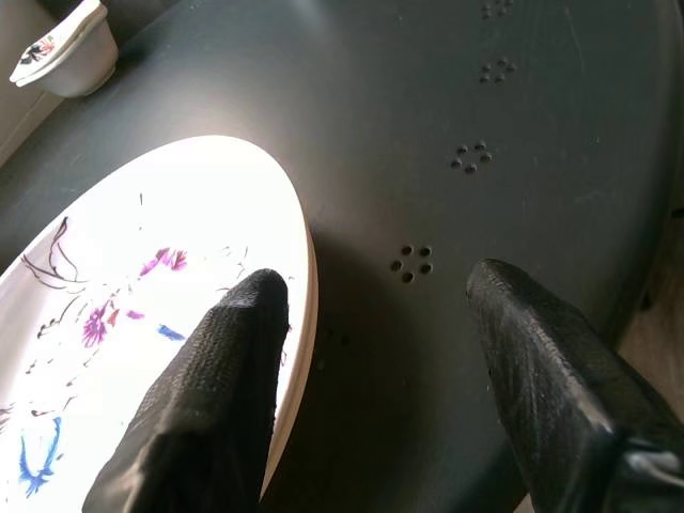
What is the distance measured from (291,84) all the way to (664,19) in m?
0.21

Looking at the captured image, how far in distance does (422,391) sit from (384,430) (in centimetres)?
1.7

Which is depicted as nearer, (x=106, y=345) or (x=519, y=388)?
(x=519, y=388)

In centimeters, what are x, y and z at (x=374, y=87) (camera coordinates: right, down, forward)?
(1.9, -9.6, 25.2)

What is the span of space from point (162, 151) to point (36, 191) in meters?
0.31

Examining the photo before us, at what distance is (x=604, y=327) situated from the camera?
0.13 m

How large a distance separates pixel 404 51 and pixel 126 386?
9.16 inches

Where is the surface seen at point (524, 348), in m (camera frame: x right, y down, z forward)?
(0.031, 0.016, 0.073)

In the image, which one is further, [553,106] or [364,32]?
[364,32]

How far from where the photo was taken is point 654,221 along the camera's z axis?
14.1 centimetres

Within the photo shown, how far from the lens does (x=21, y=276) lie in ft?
0.76

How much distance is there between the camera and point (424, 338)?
0.500 feet

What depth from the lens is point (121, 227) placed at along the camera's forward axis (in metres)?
0.23

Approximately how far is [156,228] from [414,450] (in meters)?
0.17

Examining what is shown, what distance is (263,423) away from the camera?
75mm

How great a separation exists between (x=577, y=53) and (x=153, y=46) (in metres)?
0.52

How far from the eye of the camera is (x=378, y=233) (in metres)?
0.19

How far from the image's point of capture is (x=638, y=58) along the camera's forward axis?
0.17 metres

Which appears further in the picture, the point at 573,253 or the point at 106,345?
the point at 106,345

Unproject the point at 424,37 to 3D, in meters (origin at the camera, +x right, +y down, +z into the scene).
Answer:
(0.049, -0.127, 0.255)

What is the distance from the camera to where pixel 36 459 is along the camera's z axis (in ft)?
0.61

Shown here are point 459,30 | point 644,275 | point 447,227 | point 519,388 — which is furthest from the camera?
point 459,30

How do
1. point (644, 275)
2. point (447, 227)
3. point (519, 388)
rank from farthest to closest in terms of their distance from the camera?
1. point (447, 227)
2. point (644, 275)
3. point (519, 388)
